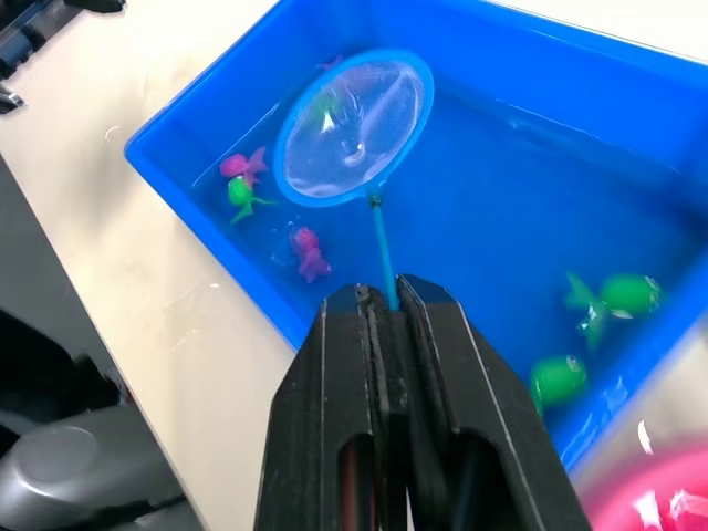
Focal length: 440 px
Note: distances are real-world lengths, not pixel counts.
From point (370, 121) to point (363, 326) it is 13.5 centimeters.
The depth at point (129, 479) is 39.9 centimeters.
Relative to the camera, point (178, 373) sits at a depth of 28.6 centimeters.
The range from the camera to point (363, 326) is 7.2 centimeters.
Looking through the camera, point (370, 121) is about 18.7 centimeters away.
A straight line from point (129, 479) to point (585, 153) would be 45.7 centimeters long.
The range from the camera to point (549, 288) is 22.2 centimeters.
